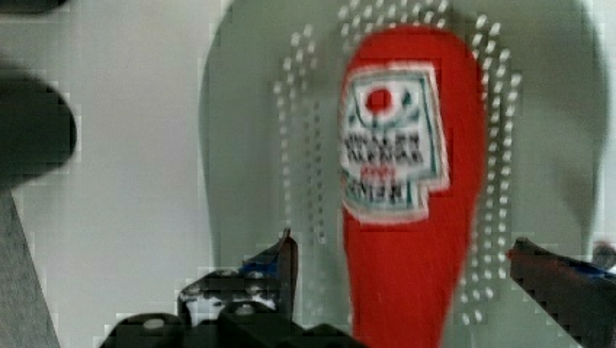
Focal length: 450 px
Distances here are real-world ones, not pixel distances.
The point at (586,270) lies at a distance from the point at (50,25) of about 26 cm.
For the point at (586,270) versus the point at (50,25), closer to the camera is the point at (586,270).
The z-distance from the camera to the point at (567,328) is 13 cm.
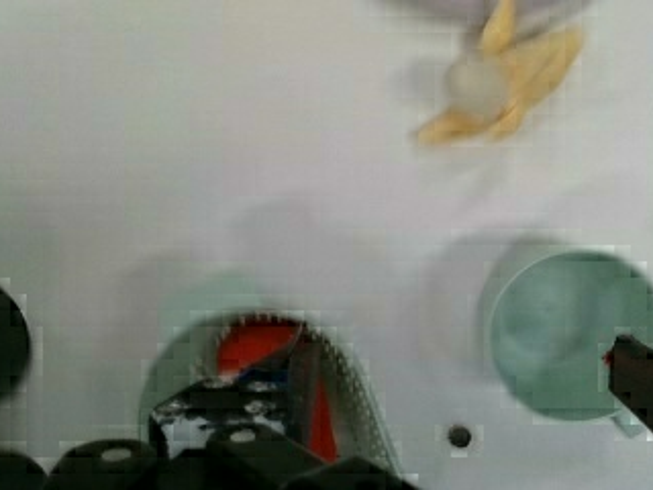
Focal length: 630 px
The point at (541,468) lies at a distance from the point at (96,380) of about 33 cm.
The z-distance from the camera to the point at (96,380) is 46 cm.
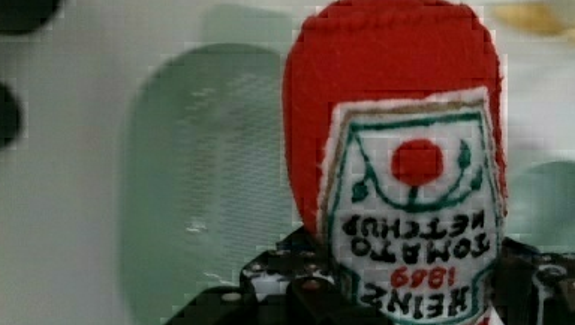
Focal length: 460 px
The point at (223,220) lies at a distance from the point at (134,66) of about 14 cm.
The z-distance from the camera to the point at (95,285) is 36 cm.
